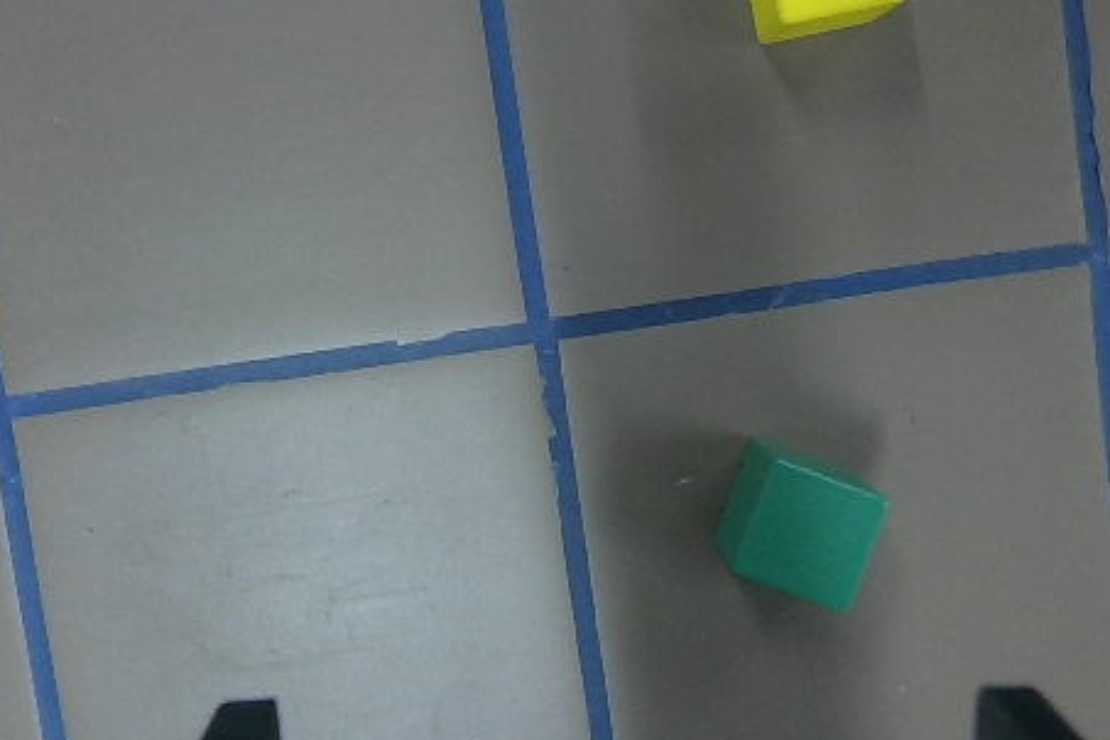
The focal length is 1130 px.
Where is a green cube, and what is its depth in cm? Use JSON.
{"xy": [800, 525], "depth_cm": 44.6}
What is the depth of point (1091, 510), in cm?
49.5
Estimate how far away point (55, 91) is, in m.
0.48
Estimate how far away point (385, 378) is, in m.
0.49
